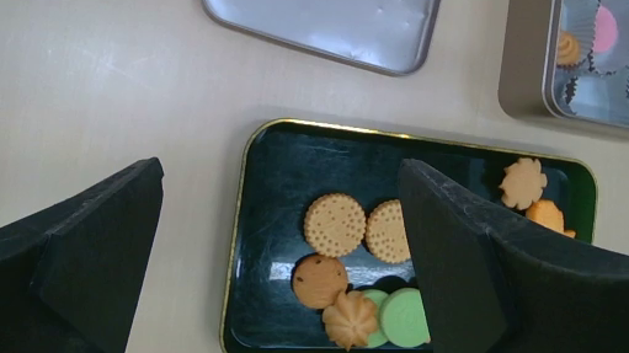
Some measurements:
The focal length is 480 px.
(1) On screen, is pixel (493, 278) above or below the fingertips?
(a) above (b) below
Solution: b
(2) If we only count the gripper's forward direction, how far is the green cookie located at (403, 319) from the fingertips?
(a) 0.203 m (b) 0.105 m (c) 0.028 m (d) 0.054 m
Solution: c
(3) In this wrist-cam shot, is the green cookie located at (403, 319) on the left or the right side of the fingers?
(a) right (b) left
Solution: a
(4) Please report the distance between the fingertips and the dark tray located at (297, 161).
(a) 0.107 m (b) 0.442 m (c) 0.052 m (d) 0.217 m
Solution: d
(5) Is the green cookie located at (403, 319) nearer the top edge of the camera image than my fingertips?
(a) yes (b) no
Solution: b
